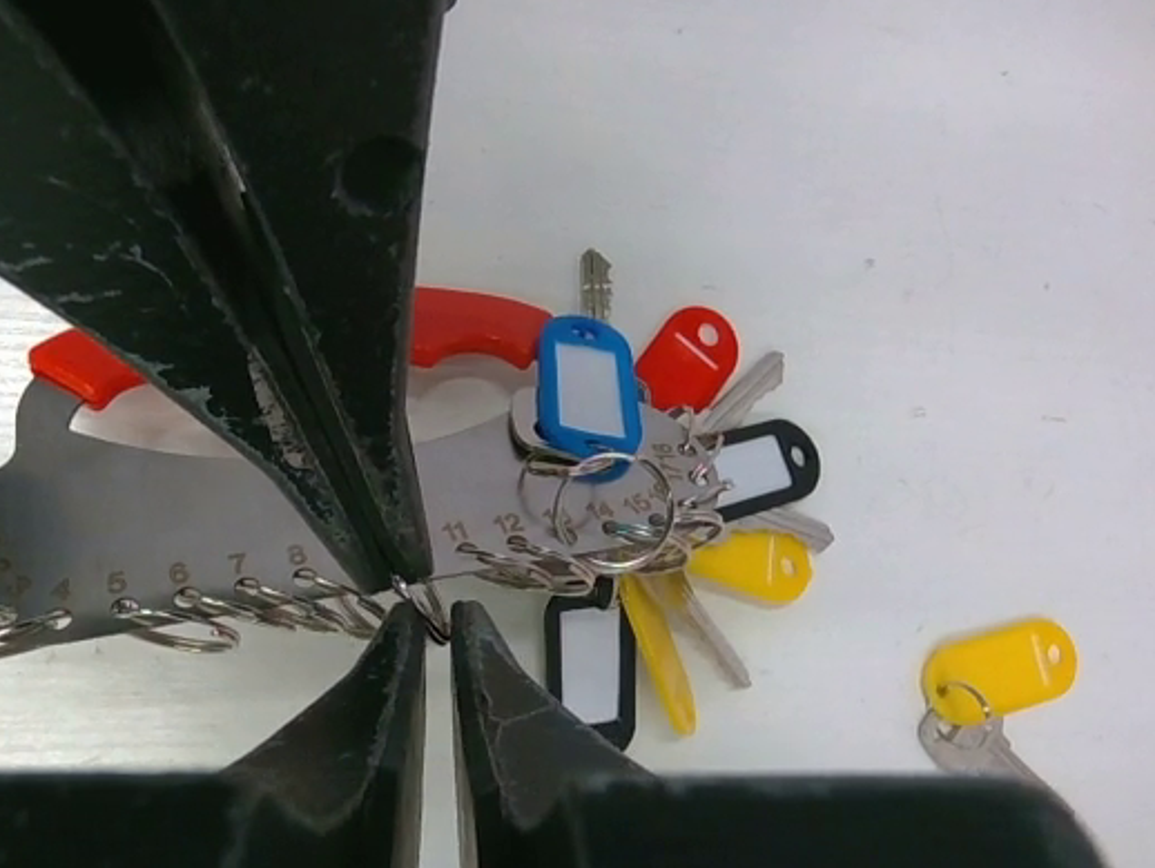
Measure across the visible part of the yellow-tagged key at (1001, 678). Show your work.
True size ≈ 2.1 cm
Edges: (988, 632), (1011, 709)
Size in pixels = √((1011 - 988)² + (709 - 632)²) = 80 px
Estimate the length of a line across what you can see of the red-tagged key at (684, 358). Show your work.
True size ≈ 2.1 cm
Edges: (657, 337), (722, 388)
Size in pixels = √((722 - 657)² + (388 - 337)²) = 83 px
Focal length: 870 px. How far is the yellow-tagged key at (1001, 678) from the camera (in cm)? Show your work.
Distance = focal length · true size / size in pixels = 870 · 2.1 / 80 = 22.8 cm
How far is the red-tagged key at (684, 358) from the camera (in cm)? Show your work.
Distance = focal length · true size / size in pixels = 870 · 2.1 / 83 = 22.0 cm
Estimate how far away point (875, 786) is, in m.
0.034
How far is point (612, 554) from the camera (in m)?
0.168
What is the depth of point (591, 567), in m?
0.167
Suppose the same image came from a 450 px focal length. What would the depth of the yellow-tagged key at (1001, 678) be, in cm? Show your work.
Distance = focal length · true size / size in pixels = 450 · 2.1 / 80 = 11.8 cm
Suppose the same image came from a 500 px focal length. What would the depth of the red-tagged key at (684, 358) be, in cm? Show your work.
Distance = focal length · true size / size in pixels = 500 · 2.1 / 83 = 12.7 cm
